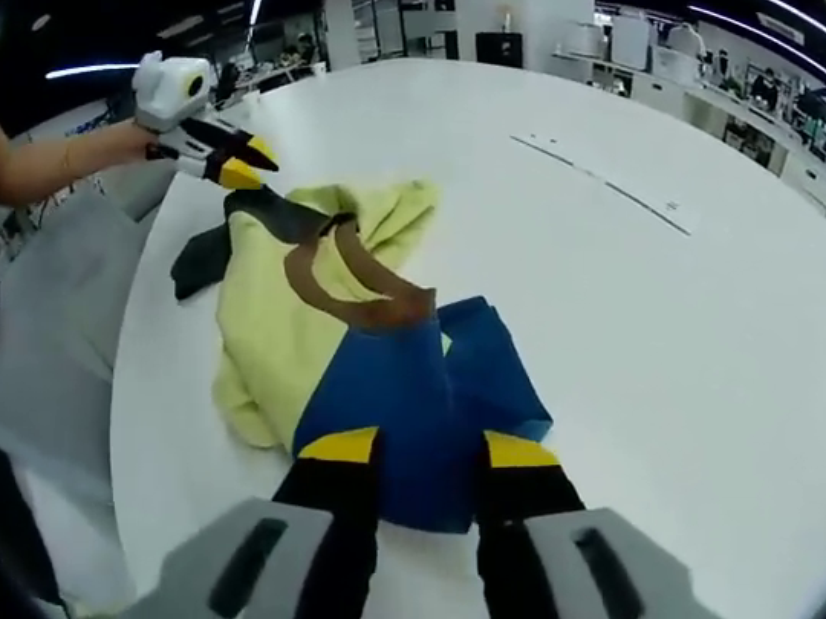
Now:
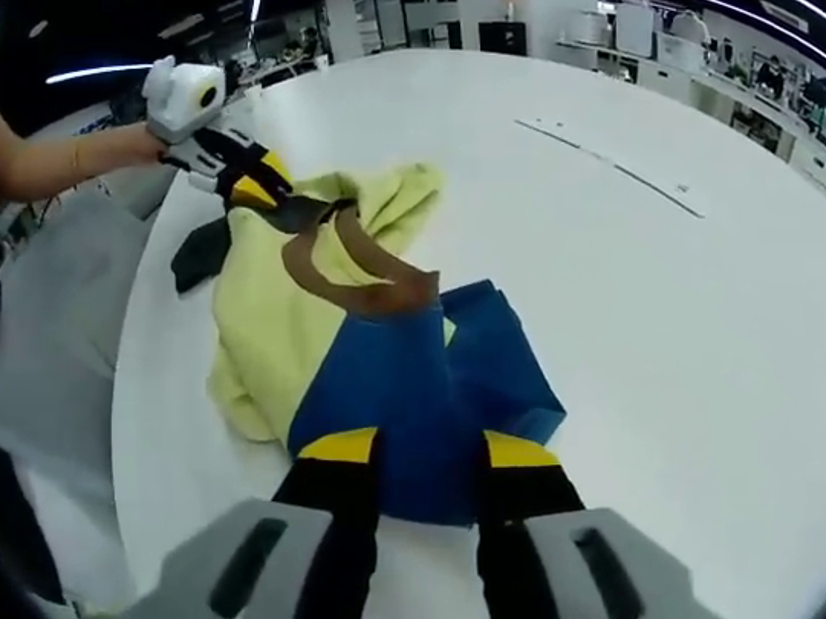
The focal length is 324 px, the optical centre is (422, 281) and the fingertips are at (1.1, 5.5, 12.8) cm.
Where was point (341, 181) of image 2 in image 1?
[340, 194]
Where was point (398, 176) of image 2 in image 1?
[395, 193]
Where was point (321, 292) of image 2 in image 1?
[324, 307]
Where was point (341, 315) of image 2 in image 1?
[343, 329]
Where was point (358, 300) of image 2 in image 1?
[359, 315]
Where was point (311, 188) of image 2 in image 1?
[310, 199]
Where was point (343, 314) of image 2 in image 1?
[345, 327]
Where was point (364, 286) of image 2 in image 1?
[365, 302]
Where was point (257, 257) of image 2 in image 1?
[260, 269]
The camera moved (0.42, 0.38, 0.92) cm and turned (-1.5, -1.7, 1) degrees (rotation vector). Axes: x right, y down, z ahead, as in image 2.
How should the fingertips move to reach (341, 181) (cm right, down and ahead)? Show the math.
In image 1: (340, 194)
Lens distortion: small
With the camera's turn undone = (340, 194) rotated by (1.5, 1.7, -1) degrees = (348, 187)
Parallax in x = 348 - 341 = 7 px, too small to triangulate
Depth ≈ 27.3 cm
Right of the camera ≈ -7.2 cm
Down from the camera ≈ -9.0 cm
Offset = (right, down, depth) - fingertips = (-7.2, -9.0, 27.3) - (1.1, 5.5, 12.8) = (-8.3, -14.5, 14.5) cm
Between the fingers? no
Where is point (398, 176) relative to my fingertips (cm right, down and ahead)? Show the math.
In image 1: (395, 193)
Lens distortion: small
With the camera's turn undone = (395, 193) rotated by (1.5, 1.7, -1) degrees = (403, 184)
Parallax in y = 184 - 176 = 8 px, too small to triangulate
Depth ≈ 27.7 cm
Right of the camera ≈ -2.2 cm
Down from the camera ≈ -9.4 cm
Offset = (right, down, depth) - fingertips = (-2.2, -9.4, 27.7) - (1.1, 5.5, 12.8) = (-3.3, -14.9, 14.9) cm
Between the fingers? no
